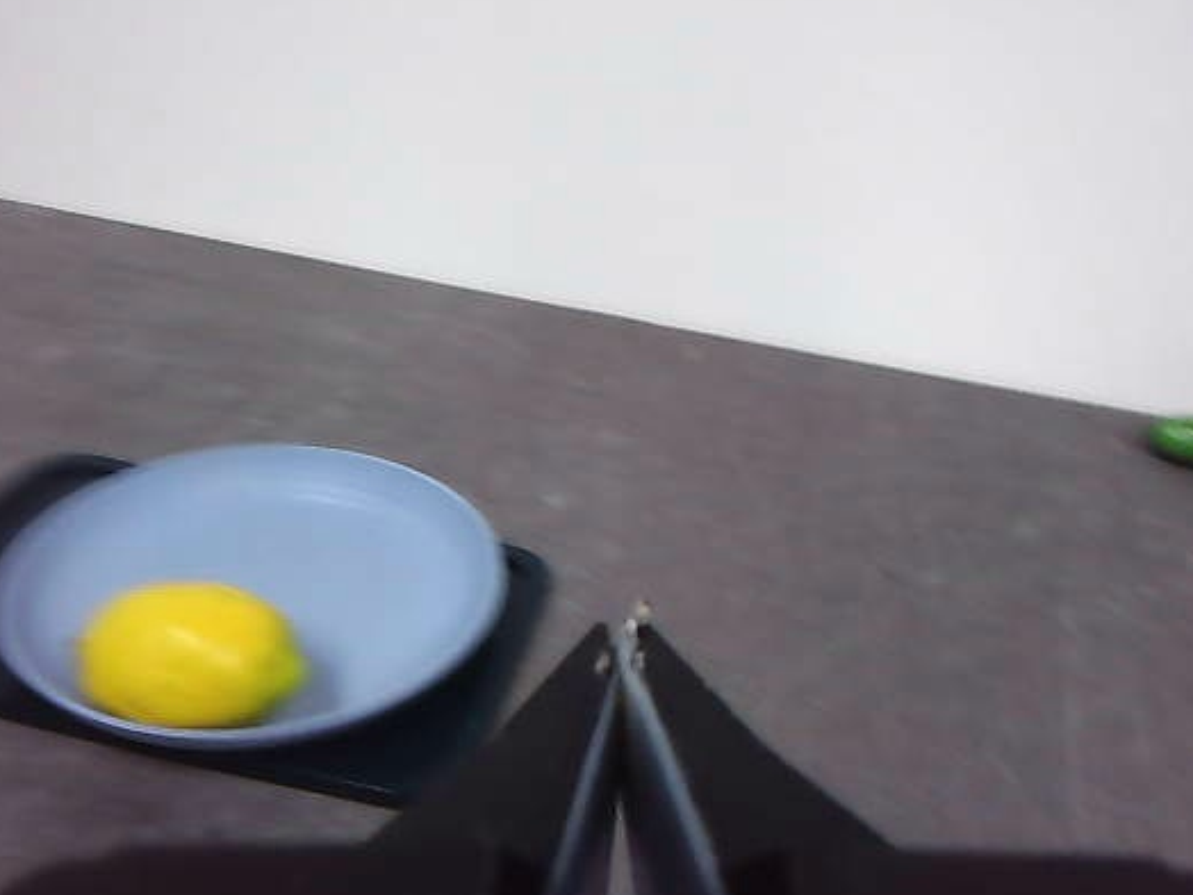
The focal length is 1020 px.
| gripper opening for the lemon | 5.0 cm |
| the lemon distance from viewpoint | 35.2 cm |
| camera range to the plate | 48.5 cm |
